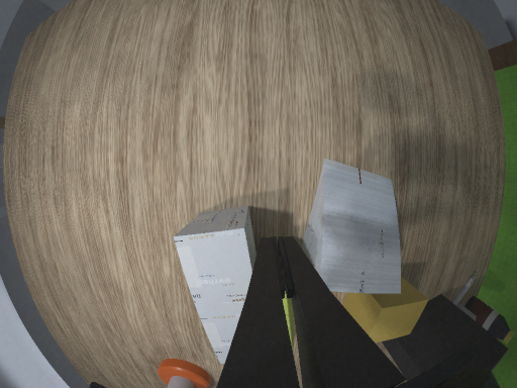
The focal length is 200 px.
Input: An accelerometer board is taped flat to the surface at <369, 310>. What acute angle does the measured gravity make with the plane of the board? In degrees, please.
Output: 0
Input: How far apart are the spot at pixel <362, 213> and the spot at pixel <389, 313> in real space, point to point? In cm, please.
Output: 10
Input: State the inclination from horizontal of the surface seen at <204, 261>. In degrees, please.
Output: 0
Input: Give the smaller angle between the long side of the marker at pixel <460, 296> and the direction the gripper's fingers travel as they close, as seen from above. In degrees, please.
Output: 48
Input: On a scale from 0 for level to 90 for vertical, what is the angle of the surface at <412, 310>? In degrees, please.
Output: 0
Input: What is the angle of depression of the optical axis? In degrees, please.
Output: 82
